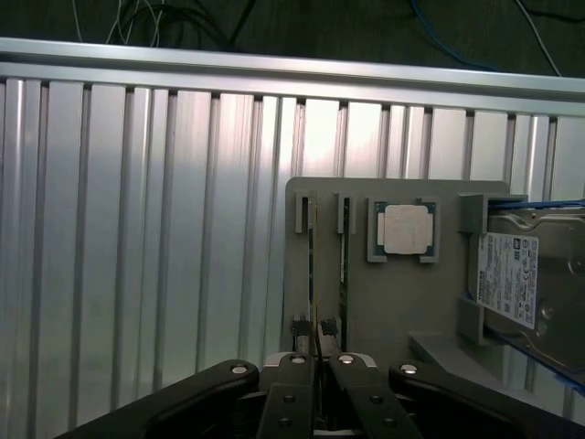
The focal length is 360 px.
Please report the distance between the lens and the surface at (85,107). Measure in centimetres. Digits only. 33.2
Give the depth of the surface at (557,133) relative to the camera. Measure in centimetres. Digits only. 33.5
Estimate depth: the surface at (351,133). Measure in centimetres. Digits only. 33.3
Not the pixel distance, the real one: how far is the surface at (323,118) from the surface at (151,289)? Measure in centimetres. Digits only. 22.5
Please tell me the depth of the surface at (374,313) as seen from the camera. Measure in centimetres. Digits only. 32.8
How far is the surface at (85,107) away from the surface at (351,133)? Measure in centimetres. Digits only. 24.9
